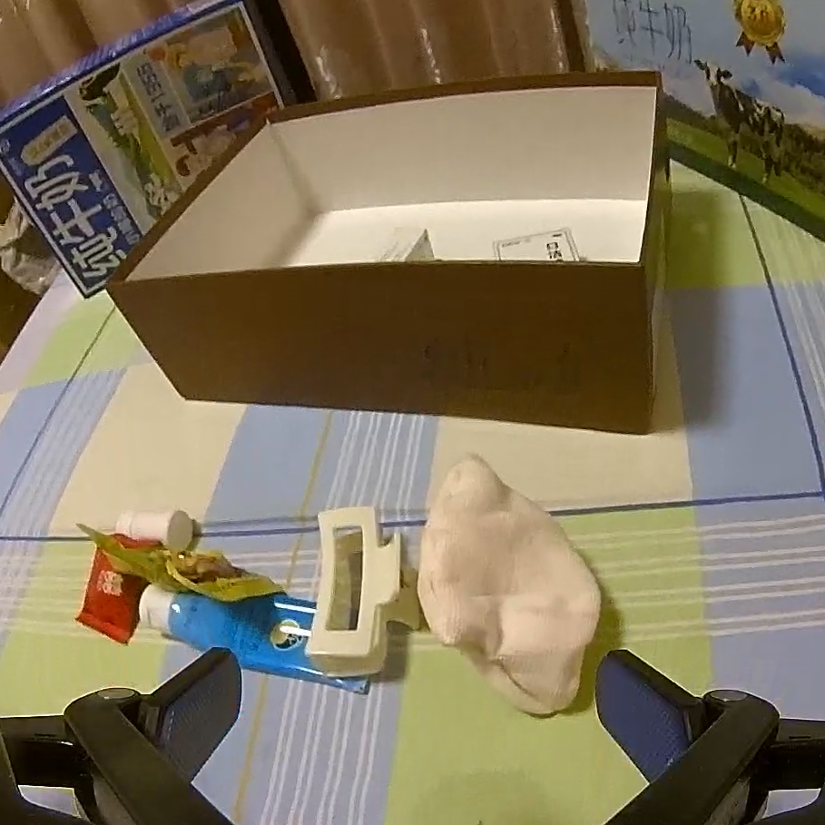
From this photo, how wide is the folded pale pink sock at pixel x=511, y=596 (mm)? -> 90 millimetres
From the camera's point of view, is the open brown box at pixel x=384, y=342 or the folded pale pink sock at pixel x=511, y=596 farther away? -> the open brown box
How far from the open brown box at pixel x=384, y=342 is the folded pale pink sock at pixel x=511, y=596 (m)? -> 0.169 metres
